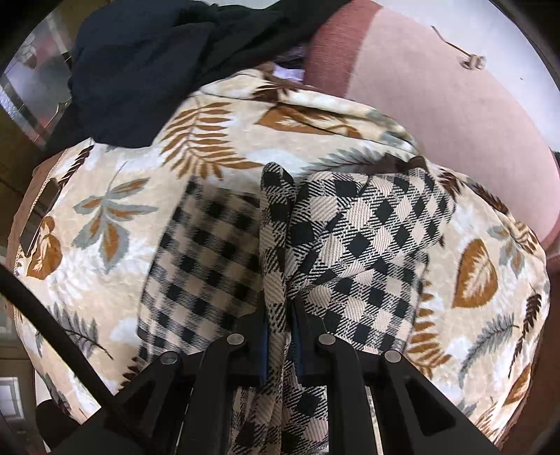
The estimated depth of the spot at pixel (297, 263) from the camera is 5 inches.
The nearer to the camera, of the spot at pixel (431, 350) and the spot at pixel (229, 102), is the spot at pixel (431, 350).
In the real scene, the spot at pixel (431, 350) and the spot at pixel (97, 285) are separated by 17 inches, point to point.
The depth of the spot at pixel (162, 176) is 10 inches.
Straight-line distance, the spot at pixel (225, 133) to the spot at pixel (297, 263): 9 inches.
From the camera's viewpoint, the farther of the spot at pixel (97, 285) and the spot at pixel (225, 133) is the spot at pixel (225, 133).
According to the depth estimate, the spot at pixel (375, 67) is 9 inches from the camera.
